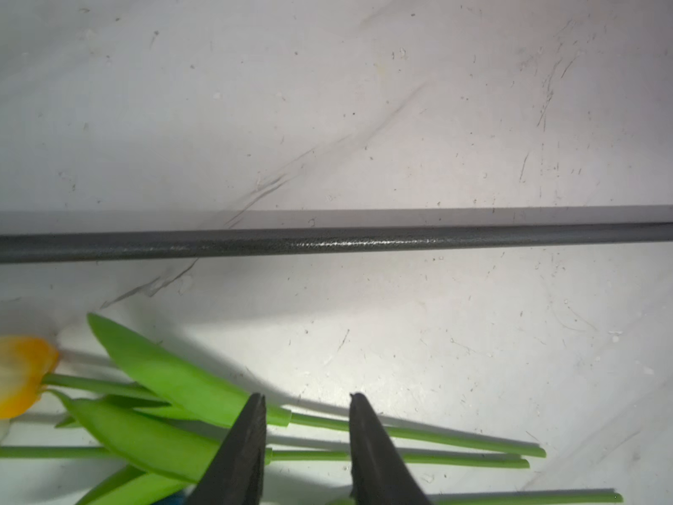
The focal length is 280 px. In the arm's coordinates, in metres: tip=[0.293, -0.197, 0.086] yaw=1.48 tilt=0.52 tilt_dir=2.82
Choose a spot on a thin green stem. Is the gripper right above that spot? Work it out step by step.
Thin green stem: at (7, 451)
Going straight down, the gripper lands at: (296, 347)
Error right in the picture ≈ -0.147 m
Error up in the picture ≈ -0.043 m
Picture right, in the arm's axes = (cos(yaw), sin(yaw)) = (cos(1.48), sin(1.48)) = (0.091, 0.996)
Picture up, in the arm's axes = (-sin(yaw), cos(yaw)) = (-0.996, 0.091)
Move = error right × picture right + error up × picture up = -0.147 × (0.091, 0.996) + (-0.043) × (-0.996, 0.091) = (0.029, -0.150) m
Goal = tip + move = (0.293, -0.197) + (0.029, -0.150) = (0.322, -0.347) m
Distance to move = √(0.029² + (-0.150)²) = 0.153 m
Lined up (within 0.02 m)? 0.153 ≥ 0.02, so no
